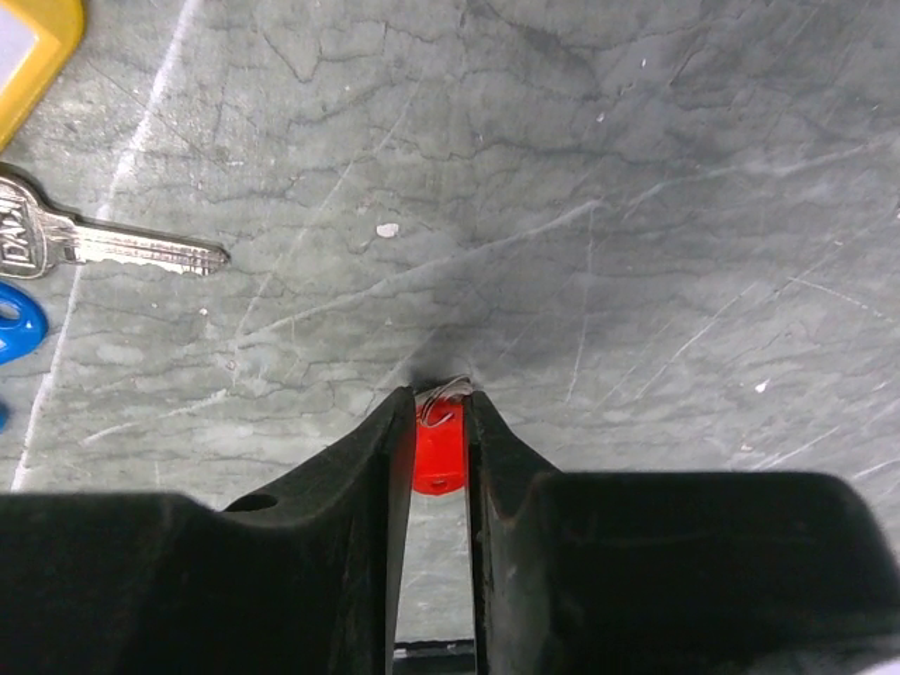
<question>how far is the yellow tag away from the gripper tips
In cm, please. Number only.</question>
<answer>11</answer>
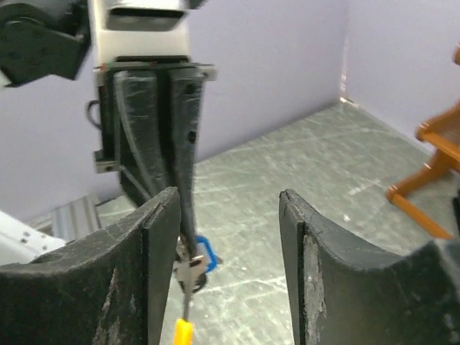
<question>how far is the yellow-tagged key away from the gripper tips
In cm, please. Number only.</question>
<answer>10</answer>
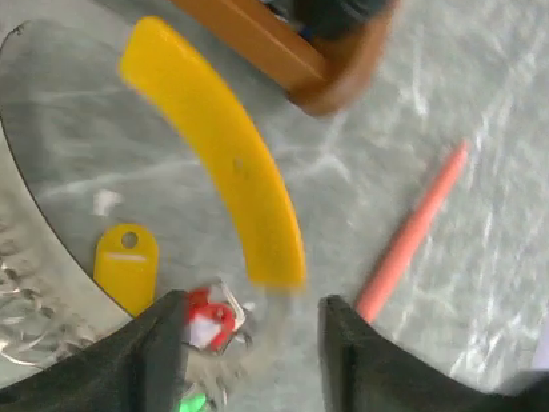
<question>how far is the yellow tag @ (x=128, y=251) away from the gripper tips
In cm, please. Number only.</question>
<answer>6</answer>
